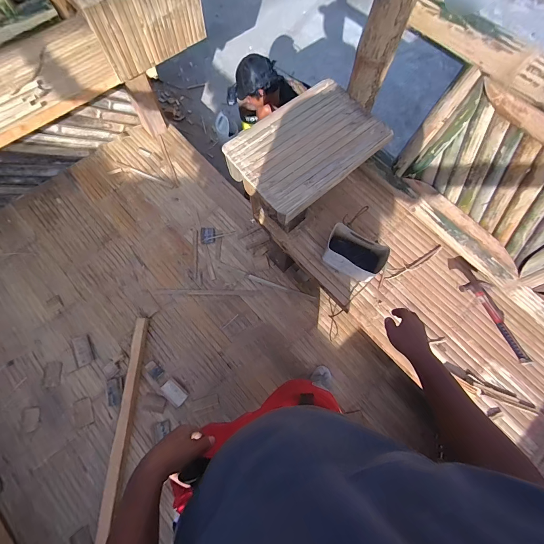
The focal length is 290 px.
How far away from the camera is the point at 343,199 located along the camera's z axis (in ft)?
3.645

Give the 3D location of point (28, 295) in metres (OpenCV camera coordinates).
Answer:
(-1.193, 0.116, 1.444)

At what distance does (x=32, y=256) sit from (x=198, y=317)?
3.013 ft

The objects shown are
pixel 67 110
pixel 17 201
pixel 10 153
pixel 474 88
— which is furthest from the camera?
pixel 17 201

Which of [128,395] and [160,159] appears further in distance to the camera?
[160,159]

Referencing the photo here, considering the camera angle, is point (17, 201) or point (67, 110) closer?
point (67, 110)

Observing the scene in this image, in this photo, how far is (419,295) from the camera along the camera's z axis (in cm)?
100.7

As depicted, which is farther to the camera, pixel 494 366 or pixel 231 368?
pixel 231 368

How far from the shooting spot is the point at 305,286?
1482 mm

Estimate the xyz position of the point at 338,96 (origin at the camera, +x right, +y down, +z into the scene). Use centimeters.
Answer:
(21.3, -56.5, 92.2)

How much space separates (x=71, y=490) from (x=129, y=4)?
1933 millimetres

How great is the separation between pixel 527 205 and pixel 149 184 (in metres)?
1.660

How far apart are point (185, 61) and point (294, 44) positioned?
89.1 centimetres

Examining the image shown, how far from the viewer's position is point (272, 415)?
1.630ft

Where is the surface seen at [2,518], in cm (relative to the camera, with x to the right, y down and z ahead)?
(-103.3, 94.2, 114.4)

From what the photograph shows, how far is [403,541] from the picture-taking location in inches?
7.89

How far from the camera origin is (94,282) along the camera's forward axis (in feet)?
4.825

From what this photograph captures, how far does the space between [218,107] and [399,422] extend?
2.290 m

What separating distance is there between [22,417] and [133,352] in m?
0.510

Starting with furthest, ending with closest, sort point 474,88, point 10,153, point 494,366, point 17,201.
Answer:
point 17,201 → point 10,153 → point 494,366 → point 474,88

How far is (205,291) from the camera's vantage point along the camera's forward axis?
1468 mm

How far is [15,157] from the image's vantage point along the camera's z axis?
4.735 ft

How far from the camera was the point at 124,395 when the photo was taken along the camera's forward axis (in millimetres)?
1286
